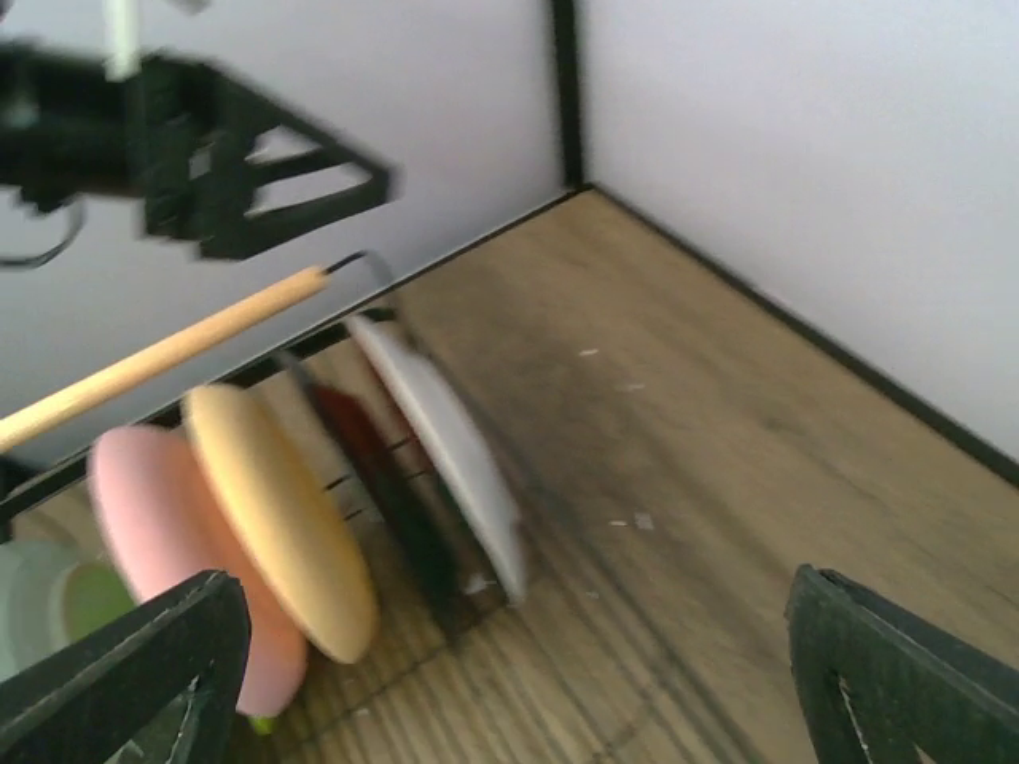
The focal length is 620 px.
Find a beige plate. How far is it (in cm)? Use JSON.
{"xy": [298, 540], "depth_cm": 32.1}
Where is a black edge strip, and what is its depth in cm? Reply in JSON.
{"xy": [957, 433], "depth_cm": 50.5}
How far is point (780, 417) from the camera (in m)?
0.528
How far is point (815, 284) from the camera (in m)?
0.577
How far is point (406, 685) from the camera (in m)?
0.434
